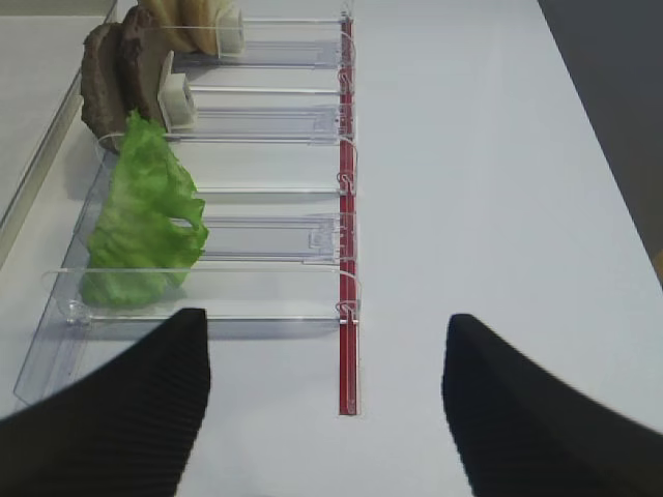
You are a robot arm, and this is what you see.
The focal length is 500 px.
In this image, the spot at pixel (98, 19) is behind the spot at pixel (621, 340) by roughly 20.2 cm.
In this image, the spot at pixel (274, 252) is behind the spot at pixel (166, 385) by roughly 25.3 cm.
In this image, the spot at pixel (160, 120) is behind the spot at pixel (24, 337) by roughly 7.7 cm.
